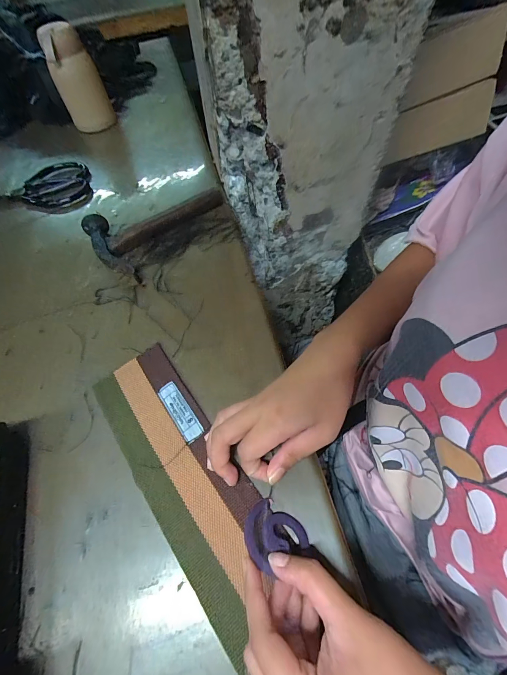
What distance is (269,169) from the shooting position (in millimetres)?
379

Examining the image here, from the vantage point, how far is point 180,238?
1.323ft

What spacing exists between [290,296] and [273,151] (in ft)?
0.976

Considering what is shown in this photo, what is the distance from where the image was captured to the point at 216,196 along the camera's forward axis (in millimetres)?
433

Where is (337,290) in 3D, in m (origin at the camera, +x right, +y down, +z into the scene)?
(0.190, -0.107, 0.680)

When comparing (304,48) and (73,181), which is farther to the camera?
(73,181)

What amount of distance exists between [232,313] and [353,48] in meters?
0.281

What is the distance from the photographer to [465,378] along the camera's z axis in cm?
18.0

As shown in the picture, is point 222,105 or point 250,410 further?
point 222,105

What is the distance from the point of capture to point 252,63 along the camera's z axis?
282 millimetres

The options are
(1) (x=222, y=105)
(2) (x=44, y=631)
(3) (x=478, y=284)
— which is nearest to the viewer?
(3) (x=478, y=284)

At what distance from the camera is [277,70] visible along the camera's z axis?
11.40 inches

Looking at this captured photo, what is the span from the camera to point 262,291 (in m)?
0.581

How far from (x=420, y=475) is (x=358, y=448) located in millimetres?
116

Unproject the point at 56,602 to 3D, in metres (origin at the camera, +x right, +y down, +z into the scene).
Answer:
(-0.149, 0.200, 0.226)

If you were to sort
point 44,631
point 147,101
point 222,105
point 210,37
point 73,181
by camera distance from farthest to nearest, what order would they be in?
point 147,101 > point 73,181 > point 222,105 > point 210,37 > point 44,631

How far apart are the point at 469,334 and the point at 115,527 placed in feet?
0.969

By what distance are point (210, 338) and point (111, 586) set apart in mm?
223

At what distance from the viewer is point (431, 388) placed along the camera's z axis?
0.203 metres

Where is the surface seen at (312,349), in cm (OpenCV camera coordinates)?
(5.2, 1.1, 26.5)

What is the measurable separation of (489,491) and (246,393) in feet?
0.630

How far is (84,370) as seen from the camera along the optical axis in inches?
12.72

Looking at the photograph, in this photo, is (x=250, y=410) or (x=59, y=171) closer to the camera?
(x=250, y=410)
